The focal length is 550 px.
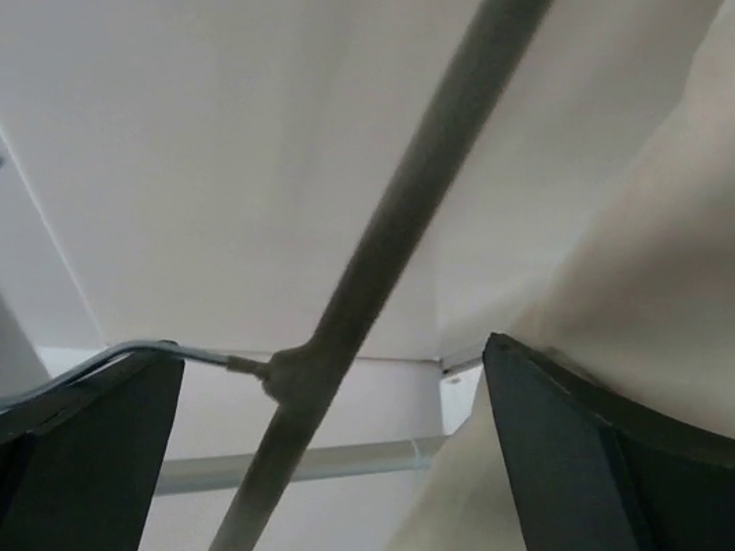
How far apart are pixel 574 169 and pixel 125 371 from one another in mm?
315

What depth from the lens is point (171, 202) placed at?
0.40m

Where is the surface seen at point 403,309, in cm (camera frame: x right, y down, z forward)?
(4.3, 4.2, 66.5)

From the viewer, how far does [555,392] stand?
3.99 inches

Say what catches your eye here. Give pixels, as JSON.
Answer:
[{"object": "hanger", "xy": [390, 248]}]

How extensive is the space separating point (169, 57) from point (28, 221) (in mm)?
241

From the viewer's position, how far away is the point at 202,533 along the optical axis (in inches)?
31.14

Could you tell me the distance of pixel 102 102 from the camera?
0.965 feet

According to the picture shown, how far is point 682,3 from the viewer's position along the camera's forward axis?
23.1 centimetres

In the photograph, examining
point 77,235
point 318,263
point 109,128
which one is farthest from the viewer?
point 318,263

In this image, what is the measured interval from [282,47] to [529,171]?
180 millimetres

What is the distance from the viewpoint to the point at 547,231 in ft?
1.46

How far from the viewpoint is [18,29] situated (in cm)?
24.9

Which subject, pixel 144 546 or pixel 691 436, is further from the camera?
pixel 144 546

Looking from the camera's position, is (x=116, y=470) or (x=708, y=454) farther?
(x=116, y=470)

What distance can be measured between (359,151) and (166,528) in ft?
2.27

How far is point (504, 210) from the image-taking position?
0.41 metres

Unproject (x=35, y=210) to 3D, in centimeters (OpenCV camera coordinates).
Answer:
(-25.3, -4.9, 40.4)
